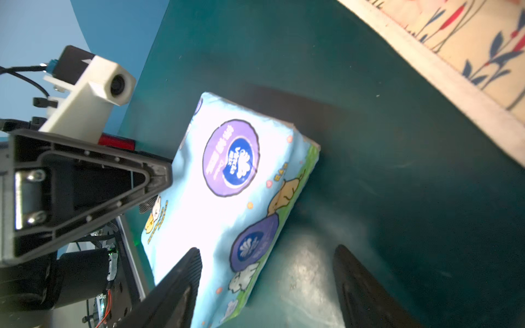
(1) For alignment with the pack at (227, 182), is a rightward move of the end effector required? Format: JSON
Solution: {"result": false}
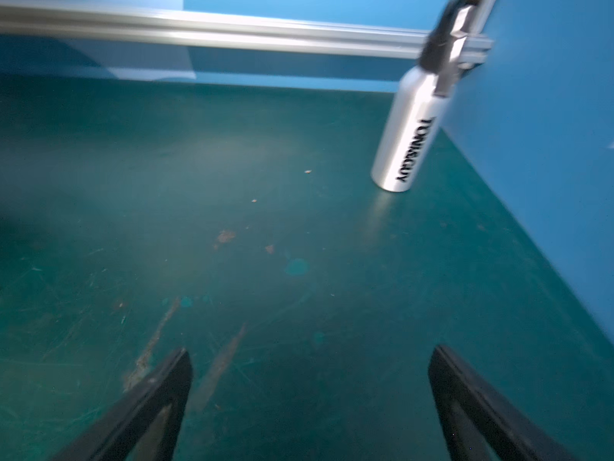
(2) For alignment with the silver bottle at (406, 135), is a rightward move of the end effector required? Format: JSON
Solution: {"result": true}
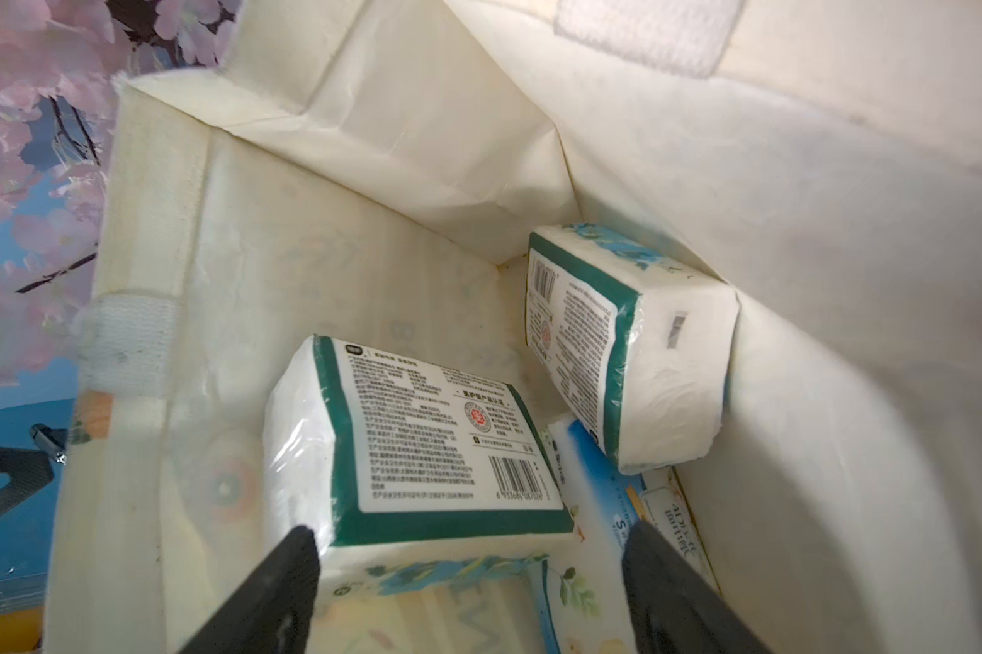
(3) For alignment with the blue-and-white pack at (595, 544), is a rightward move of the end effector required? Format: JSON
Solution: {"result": true}
